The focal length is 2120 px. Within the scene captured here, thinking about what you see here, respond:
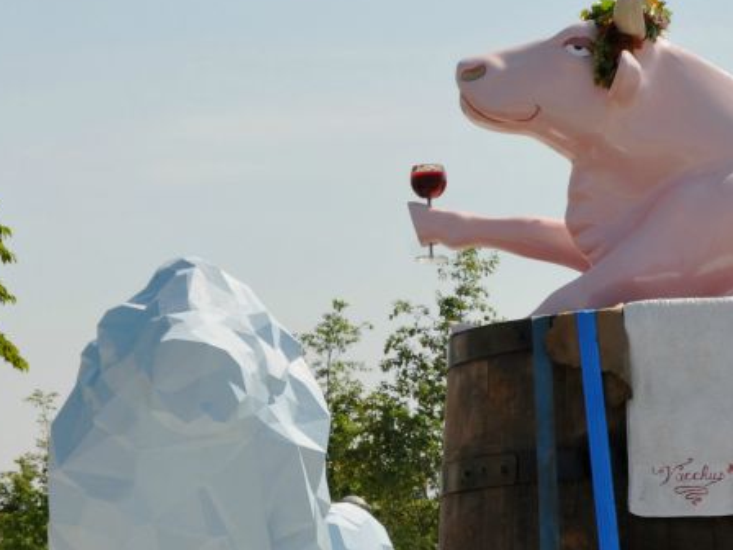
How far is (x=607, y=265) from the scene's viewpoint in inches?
314

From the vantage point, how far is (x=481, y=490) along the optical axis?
7.56 meters

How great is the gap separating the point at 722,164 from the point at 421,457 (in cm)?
2373

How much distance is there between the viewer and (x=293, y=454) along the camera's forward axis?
1101 centimetres

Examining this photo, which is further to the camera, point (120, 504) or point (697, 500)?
point (120, 504)

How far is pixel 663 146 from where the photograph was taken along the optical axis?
815 centimetres

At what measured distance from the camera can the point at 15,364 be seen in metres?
18.8

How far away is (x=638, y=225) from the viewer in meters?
8.18

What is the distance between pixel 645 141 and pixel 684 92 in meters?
0.25

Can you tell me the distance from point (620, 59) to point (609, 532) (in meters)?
2.05

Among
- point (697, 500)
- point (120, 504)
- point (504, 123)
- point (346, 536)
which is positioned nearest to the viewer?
point (697, 500)

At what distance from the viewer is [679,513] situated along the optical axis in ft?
23.1

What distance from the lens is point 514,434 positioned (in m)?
7.47

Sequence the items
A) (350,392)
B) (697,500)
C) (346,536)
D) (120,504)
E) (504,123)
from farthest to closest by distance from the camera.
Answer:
(350,392) > (346,536) > (120,504) > (504,123) > (697,500)

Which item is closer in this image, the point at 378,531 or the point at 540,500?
the point at 540,500

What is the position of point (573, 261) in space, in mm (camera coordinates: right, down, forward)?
(867, -58, 8845)

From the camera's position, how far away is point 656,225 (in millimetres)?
7970

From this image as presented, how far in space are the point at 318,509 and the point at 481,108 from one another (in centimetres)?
332

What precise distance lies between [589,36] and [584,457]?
1947 millimetres

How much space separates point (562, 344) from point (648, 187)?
3.78 feet

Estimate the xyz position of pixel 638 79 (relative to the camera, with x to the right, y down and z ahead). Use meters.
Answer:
(1.06, -0.76, 8.19)

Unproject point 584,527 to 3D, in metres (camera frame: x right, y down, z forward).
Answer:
(0.74, 0.85, 7.17)

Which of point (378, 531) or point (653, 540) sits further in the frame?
point (378, 531)
